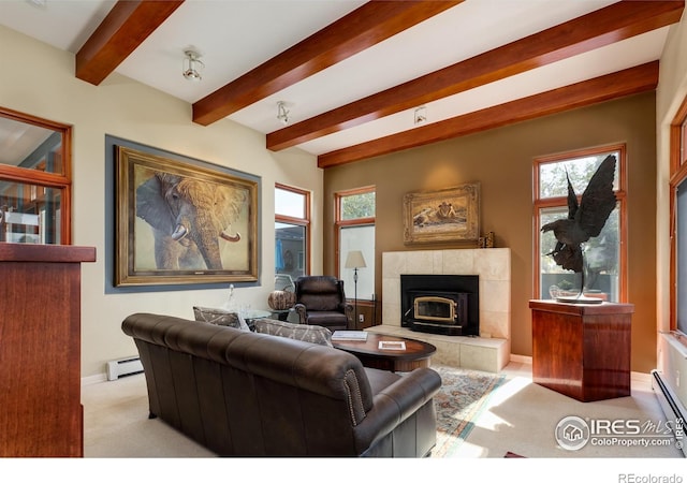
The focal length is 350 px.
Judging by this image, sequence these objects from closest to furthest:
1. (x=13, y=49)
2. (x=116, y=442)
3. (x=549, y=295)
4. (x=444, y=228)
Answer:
1. (x=116, y=442)
2. (x=13, y=49)
3. (x=549, y=295)
4. (x=444, y=228)

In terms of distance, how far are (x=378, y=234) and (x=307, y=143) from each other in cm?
193

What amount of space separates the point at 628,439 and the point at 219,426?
9.29 ft

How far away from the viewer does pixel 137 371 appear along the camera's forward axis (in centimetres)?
383

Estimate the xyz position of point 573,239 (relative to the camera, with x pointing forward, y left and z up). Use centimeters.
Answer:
(329, -215, 2)

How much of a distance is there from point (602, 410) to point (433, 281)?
2429mm

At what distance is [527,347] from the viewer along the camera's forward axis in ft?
14.6

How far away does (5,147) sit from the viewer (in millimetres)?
3135

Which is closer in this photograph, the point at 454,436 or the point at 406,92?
the point at 454,436

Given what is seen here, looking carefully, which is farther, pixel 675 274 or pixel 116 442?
pixel 675 274

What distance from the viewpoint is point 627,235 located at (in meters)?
3.84

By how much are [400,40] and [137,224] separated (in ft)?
10.9

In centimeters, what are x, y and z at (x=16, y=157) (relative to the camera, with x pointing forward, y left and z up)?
(318, 296, 76)

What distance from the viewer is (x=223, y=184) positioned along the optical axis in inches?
189

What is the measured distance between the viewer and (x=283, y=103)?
4.41 meters

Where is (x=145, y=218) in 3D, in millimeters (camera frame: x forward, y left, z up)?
(3992, 2250, 262)

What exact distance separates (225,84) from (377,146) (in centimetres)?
258

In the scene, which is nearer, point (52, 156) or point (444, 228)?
point (52, 156)

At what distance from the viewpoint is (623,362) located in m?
3.21

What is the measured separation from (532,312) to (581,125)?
2325mm

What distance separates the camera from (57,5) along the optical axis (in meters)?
2.83

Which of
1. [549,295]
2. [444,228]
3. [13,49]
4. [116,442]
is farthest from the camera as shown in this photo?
[444,228]

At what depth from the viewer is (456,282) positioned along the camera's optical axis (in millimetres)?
4820
